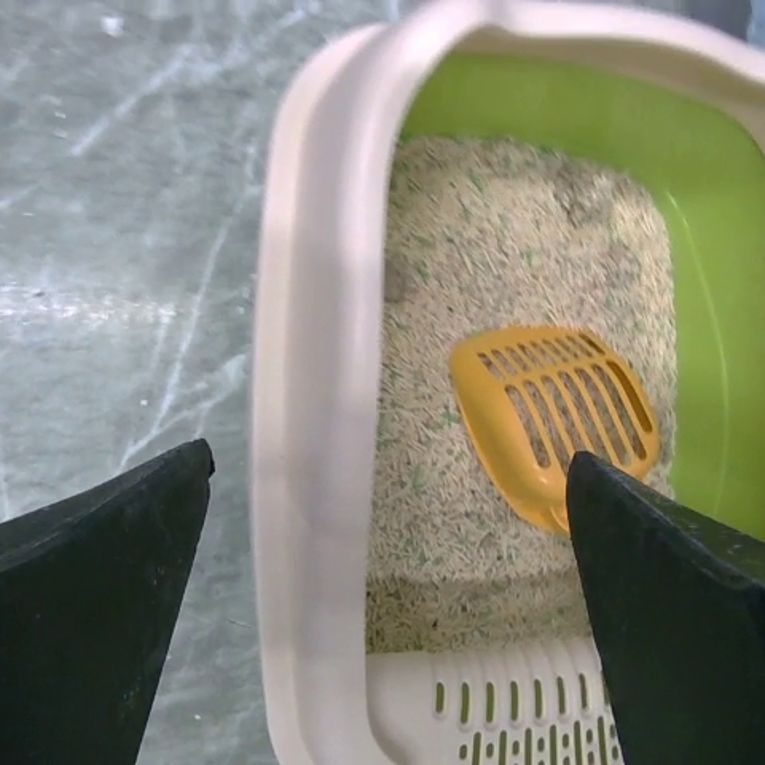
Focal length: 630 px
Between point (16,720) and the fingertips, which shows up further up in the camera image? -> The fingertips
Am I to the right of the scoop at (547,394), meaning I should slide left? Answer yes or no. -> No
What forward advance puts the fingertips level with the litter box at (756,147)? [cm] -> 22.5 cm
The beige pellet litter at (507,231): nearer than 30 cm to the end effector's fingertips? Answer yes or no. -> Yes
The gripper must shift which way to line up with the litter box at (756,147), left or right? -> Right
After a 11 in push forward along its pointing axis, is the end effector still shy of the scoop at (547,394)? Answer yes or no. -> No
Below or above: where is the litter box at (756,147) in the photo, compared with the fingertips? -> Above
